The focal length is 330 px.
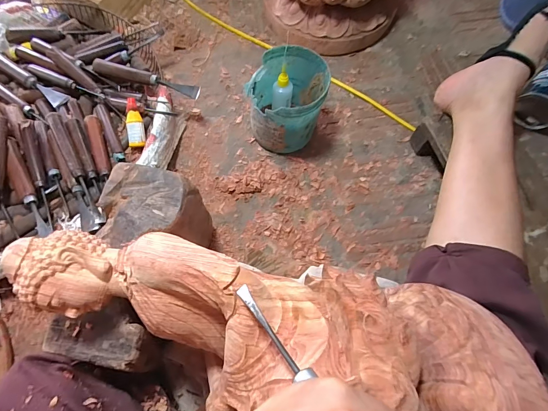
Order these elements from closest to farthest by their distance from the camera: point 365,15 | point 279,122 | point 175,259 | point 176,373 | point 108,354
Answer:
point 175,259 → point 108,354 → point 176,373 → point 279,122 → point 365,15

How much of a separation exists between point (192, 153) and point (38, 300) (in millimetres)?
340

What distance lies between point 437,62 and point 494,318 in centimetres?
49.4

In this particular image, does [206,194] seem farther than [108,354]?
Yes

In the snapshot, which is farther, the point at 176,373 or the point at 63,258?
the point at 176,373

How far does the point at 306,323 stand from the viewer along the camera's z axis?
0.24m

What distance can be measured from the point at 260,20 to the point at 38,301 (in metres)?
0.60

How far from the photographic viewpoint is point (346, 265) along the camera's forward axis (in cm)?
49.4

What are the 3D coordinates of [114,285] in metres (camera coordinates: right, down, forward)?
(-0.137, 0.069, 0.275)

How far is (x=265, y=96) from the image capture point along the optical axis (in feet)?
1.78

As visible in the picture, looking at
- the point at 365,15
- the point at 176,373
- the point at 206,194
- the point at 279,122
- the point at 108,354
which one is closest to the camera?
the point at 108,354

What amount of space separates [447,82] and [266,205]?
0.31 meters

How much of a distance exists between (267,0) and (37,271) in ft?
1.94

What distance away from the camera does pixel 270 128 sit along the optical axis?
48.3 centimetres

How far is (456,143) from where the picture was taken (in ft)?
1.52

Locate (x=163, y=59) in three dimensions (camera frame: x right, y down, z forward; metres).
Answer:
(-0.208, -0.274, 0.604)

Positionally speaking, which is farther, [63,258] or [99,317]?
[99,317]

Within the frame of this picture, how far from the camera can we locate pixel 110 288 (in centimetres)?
27.3

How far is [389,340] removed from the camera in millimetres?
228

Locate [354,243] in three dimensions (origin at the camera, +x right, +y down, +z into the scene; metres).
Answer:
(0.116, 0.055, 0.501)

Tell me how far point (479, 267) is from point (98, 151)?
19.45 inches

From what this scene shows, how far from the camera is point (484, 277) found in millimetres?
357

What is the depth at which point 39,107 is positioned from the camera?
50.8 cm
